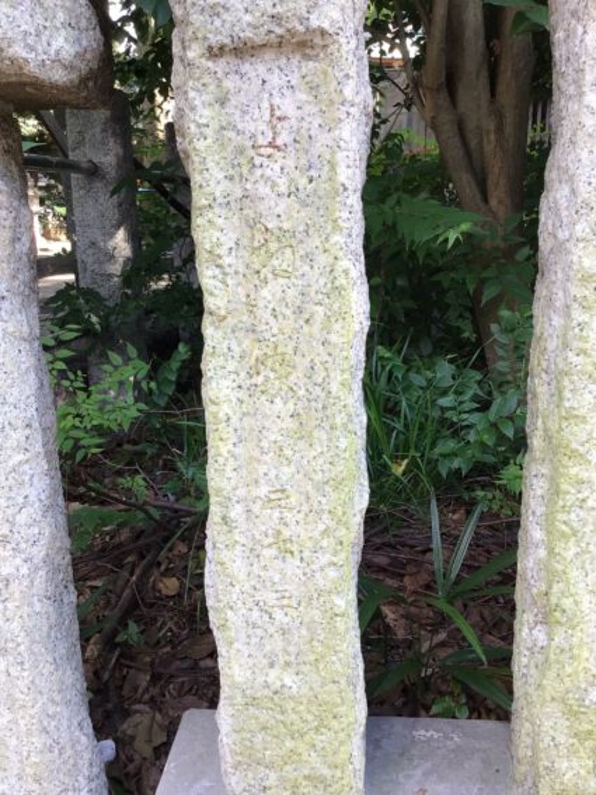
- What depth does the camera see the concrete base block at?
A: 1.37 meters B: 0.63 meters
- A
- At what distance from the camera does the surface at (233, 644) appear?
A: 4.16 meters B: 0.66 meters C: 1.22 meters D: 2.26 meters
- C
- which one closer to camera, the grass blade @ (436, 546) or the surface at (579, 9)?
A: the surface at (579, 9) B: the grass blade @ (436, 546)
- A
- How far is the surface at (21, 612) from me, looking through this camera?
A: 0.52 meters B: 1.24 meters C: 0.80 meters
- B
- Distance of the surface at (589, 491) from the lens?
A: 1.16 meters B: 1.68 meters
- A
